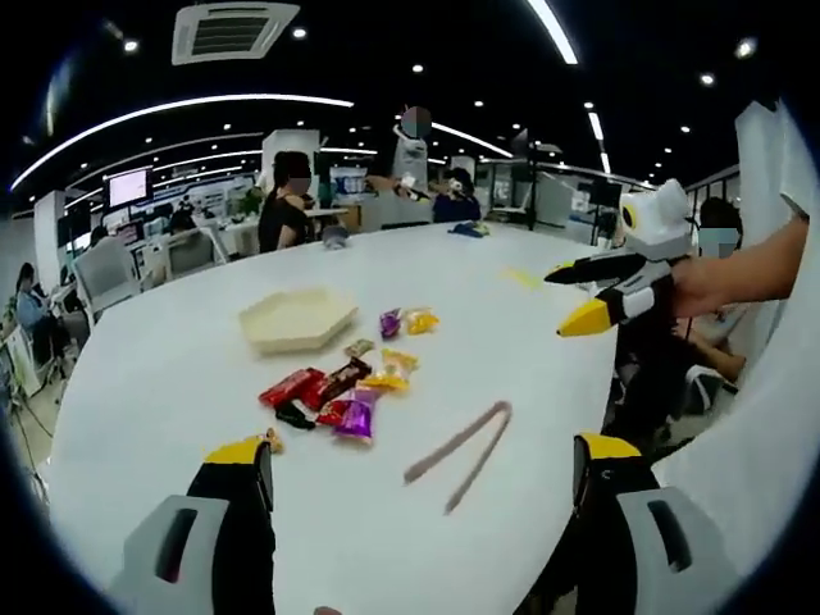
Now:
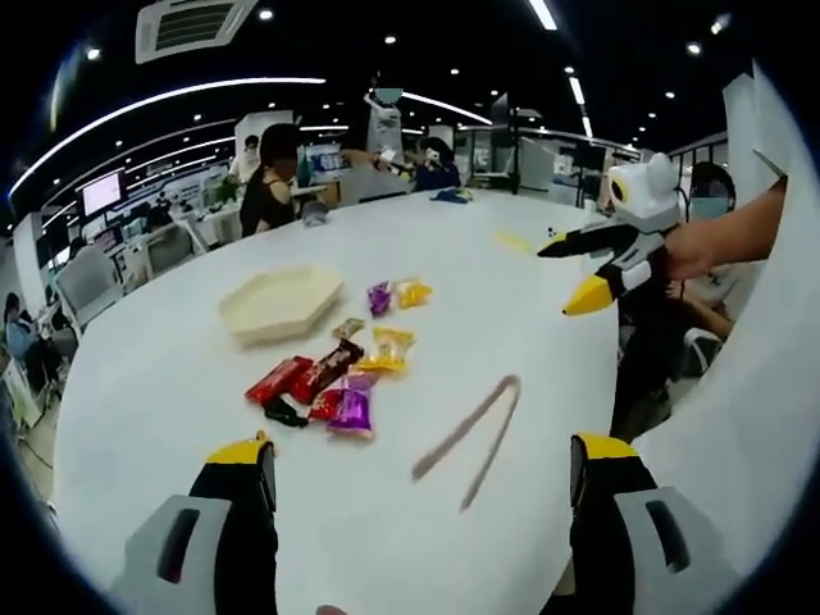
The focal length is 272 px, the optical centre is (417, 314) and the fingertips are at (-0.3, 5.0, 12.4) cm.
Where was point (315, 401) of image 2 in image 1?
[324, 408]
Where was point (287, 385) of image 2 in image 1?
[299, 392]
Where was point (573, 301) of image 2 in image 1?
[568, 322]
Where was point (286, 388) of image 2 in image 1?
[297, 395]
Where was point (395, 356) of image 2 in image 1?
[399, 376]
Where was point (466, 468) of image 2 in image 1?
[452, 478]
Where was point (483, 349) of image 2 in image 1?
[481, 376]
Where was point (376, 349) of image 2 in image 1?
[382, 368]
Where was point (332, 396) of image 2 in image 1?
[339, 405]
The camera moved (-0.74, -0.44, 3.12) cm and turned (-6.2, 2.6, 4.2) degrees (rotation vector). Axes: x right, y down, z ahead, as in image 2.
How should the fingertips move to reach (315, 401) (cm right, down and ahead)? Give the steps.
In image 1: (324, 408)
Lens distortion: too large to triangulate
Depth ≈ 23.1 cm
Right of the camera ≈ -9.4 cm
Down from the camera ≈ 8.1 cm
Offset = (right, down, depth) - fingertips = (-9.4, 8.1, 23.1) - (-0.3, 5.0, 12.4) = (-9.1, 3.1, 10.7) cm
Between the fingers? no
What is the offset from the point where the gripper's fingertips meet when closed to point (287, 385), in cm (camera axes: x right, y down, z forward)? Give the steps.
In image 1: (299, 392)
Lens distortion: too large to triangulate
Depth ≈ 25.7 cm
Right of the camera ≈ -13.7 cm
Down from the camera ≈ 7.4 cm
Offset = (right, down, depth) - fingertips = (-13.7, 7.4, 25.7) - (-0.3, 5.0, 12.4) = (-13.4, 2.4, 13.3) cm
Between the fingers? no
